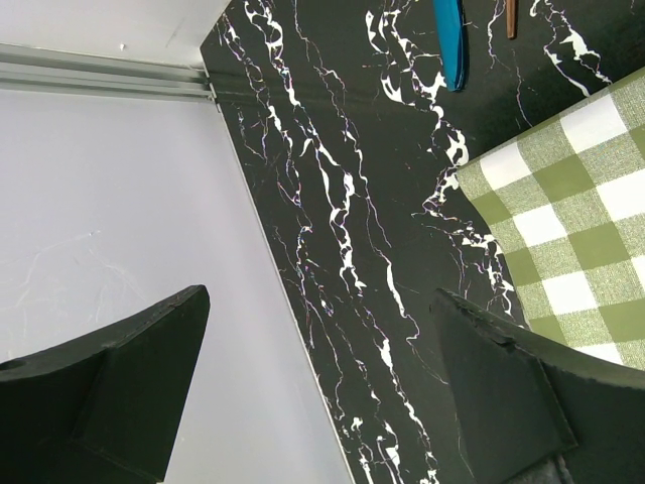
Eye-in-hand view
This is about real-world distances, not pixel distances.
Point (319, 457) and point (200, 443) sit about 16.0 cm from each other.
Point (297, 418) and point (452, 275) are 29.5 cm apart.
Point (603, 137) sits 21.3 cm from the camera.
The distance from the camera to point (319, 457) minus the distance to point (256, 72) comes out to 7.3 cm.
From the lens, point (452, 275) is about 31.0 cm away.
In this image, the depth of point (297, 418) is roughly 48.9 cm.
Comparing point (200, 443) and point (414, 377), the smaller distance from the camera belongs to point (414, 377).
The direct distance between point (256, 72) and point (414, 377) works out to 34.6 cm.
